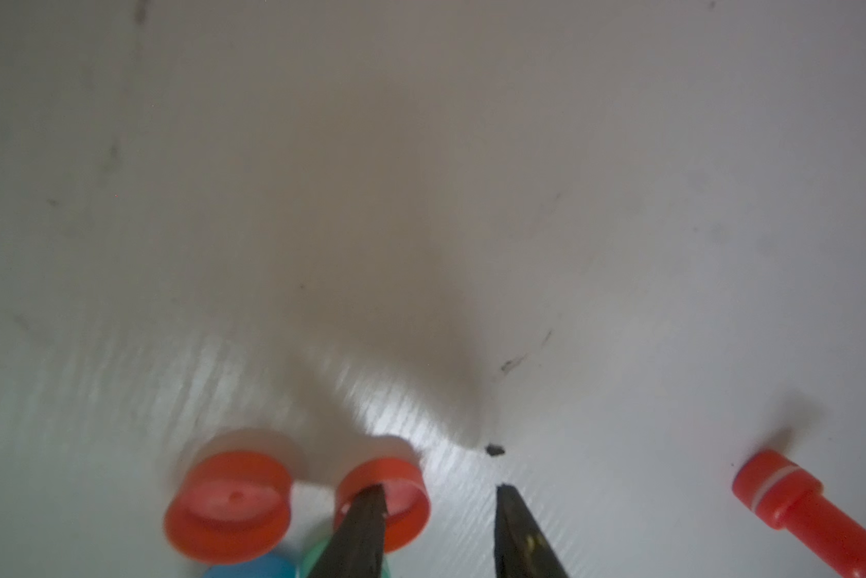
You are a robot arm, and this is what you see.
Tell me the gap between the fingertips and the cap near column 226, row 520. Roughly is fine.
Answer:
About 54 mm straight-line.
